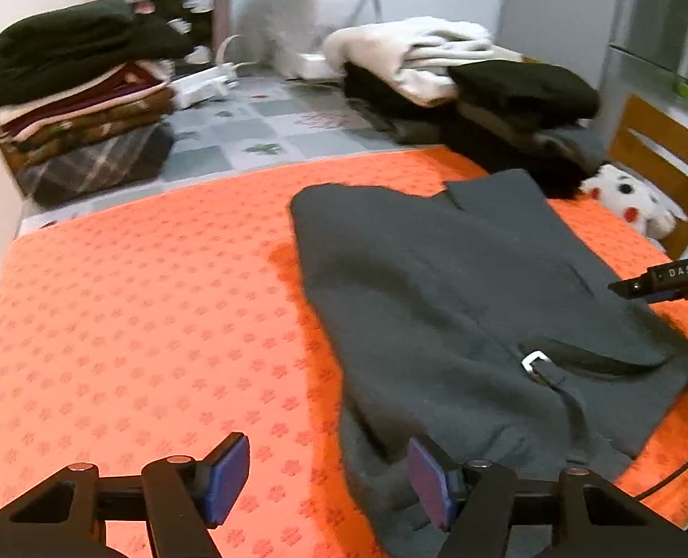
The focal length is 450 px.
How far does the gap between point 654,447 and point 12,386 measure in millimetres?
514

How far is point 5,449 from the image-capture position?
23.0 centimetres

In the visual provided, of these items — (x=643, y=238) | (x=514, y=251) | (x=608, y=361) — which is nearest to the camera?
(x=608, y=361)

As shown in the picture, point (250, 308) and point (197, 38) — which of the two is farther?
point (197, 38)

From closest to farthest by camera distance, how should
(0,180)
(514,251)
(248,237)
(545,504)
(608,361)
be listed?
(545,504) → (608,361) → (514,251) → (248,237) → (0,180)

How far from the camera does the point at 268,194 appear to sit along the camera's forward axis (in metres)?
0.522

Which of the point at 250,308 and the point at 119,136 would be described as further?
the point at 119,136

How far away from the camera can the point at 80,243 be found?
0.425m

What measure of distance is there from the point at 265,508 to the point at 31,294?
311mm

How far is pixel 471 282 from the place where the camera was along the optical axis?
0.363 meters

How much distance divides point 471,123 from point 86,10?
0.542 meters

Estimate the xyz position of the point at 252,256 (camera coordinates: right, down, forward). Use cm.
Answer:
(-8.7, -2.3, 42.3)

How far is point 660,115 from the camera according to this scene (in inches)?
38.47

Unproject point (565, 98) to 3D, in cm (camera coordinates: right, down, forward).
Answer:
(28.8, -24.5, 50.4)

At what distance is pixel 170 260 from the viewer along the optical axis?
0.408 metres

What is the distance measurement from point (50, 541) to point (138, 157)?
1.769ft

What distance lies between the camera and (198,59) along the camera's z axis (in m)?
0.888

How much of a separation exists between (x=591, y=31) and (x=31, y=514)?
1640 mm

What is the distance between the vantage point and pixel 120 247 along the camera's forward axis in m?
0.423

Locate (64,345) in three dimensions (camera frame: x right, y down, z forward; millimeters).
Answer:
(-228, 48, 312)

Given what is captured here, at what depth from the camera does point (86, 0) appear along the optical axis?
83.0 centimetres

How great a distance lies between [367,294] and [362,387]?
3.33 inches

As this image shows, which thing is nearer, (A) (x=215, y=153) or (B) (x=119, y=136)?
(B) (x=119, y=136)
